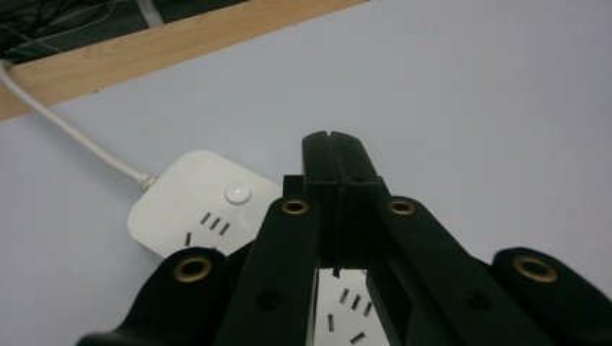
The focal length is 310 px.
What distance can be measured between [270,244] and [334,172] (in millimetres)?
31

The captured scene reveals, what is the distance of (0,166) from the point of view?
21.7cm

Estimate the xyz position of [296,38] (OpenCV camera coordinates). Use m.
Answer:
(-0.010, -0.139, 0.321)

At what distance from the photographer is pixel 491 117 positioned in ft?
0.89

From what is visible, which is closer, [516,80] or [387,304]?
[387,304]

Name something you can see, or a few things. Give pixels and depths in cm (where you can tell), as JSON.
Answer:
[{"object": "round switch button", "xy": [237, 192], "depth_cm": 18.2}, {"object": "white cord", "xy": [68, 130]}]

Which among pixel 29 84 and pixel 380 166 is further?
pixel 29 84

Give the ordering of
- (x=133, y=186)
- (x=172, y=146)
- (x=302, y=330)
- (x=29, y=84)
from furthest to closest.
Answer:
(x=29, y=84), (x=172, y=146), (x=133, y=186), (x=302, y=330)

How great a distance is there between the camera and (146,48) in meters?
0.33

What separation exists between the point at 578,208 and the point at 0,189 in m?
0.40

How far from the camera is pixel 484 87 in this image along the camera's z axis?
0.29 metres

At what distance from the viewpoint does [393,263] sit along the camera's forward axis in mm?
67

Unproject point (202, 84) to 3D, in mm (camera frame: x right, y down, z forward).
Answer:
(-91, -79, 276)

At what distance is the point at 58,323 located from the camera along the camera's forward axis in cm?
16.6

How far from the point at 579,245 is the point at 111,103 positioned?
364 millimetres

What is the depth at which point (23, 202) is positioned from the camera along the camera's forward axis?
20.3 cm

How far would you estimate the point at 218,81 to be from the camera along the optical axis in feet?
0.91

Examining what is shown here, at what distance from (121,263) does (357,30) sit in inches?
11.94
